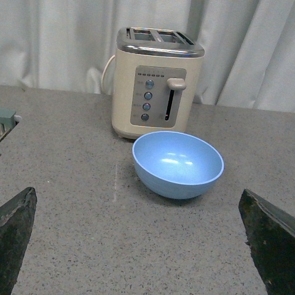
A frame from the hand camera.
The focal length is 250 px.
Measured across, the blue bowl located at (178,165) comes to 0.129 meters.
